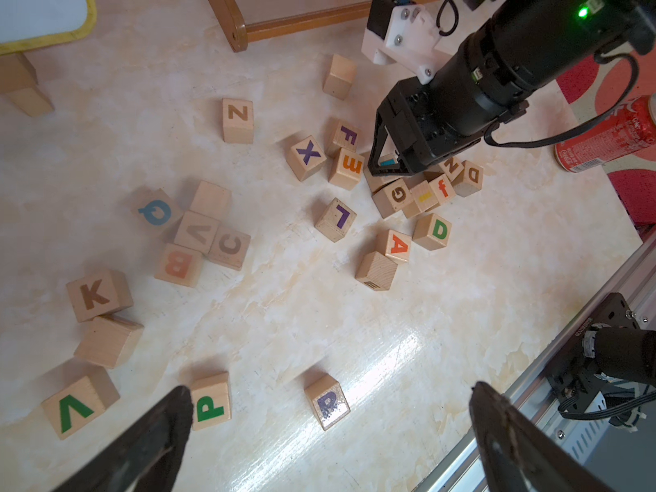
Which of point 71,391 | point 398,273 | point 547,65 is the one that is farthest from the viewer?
point 398,273

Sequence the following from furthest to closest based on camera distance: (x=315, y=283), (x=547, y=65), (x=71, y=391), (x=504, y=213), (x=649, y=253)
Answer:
1. (x=649, y=253)
2. (x=504, y=213)
3. (x=315, y=283)
4. (x=71, y=391)
5. (x=547, y=65)

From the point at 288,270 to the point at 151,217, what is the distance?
13.2 centimetres

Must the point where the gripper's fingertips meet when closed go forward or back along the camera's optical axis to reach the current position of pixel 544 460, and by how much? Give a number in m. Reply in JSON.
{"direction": "back", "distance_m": 0.033}

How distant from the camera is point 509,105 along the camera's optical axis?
0.191 m

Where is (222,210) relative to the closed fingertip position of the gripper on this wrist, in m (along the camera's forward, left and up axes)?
(0.156, 0.097, 0.079)

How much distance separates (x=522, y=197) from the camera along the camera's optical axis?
1.361 ft

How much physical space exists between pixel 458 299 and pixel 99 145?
1.380ft

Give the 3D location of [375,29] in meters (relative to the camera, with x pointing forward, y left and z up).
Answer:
(0.226, -0.039, 0.169)

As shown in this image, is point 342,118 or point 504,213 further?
point 504,213

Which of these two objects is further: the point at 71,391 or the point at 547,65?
the point at 71,391

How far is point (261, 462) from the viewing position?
0.254 meters

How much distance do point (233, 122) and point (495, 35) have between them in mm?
221

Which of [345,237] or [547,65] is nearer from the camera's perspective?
[547,65]

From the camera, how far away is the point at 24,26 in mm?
200

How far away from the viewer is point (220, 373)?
10.07 inches

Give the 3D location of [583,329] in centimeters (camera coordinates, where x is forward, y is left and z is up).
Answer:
(39.9, -36.8, -11.2)

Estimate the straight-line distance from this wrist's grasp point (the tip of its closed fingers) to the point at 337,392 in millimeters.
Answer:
178

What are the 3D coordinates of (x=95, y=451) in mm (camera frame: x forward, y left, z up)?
(221, 185, -153)

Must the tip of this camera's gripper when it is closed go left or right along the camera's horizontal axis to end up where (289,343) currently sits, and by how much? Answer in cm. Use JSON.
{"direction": "left", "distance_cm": 3.8}

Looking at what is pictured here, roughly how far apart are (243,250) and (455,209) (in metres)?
0.282

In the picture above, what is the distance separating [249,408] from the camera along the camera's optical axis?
258mm

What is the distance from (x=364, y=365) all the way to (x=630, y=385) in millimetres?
384

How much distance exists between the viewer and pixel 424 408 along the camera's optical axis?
0.312 meters

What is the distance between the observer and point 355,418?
28.7 centimetres

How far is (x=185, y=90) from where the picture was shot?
288mm

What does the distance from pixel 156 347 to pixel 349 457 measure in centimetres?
21.1
